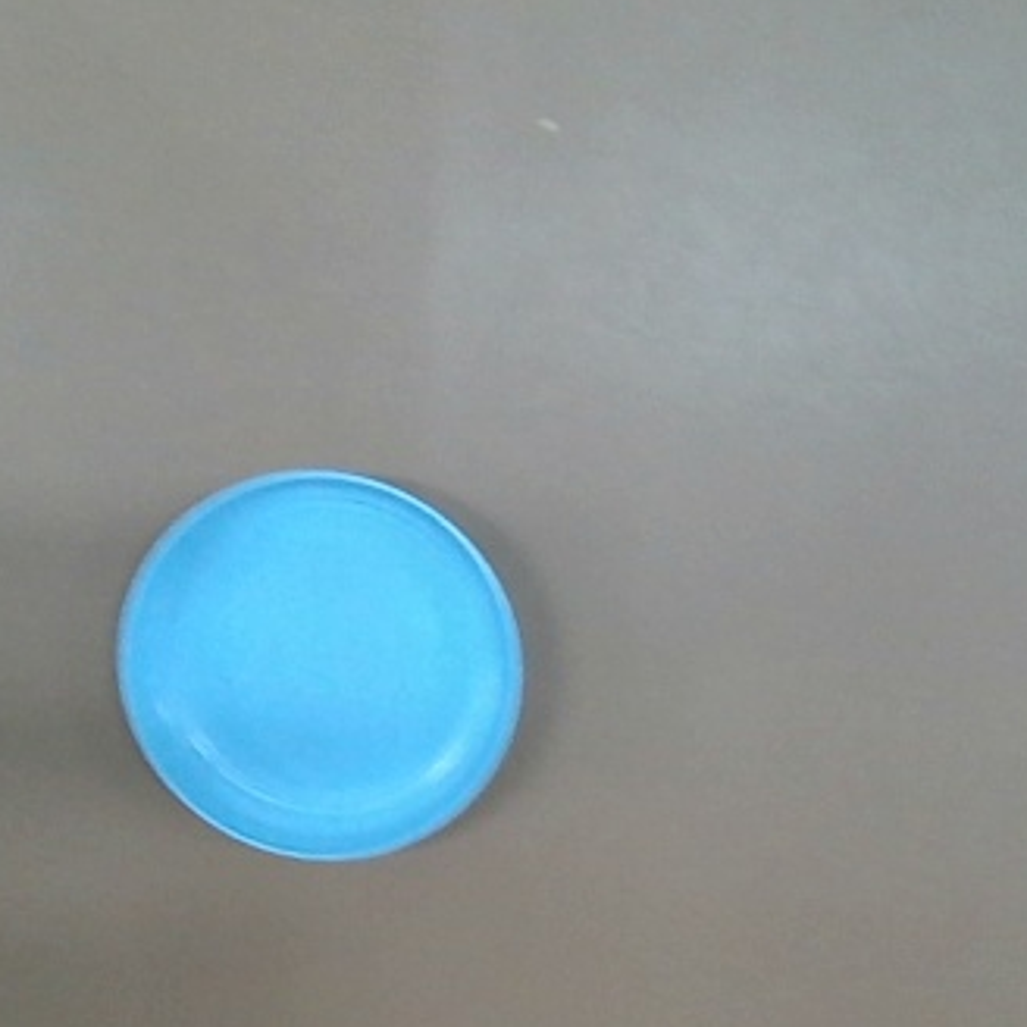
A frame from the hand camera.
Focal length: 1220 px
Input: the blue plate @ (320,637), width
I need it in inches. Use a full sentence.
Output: The breadth of the blue plate @ (320,637) is about 8 inches.
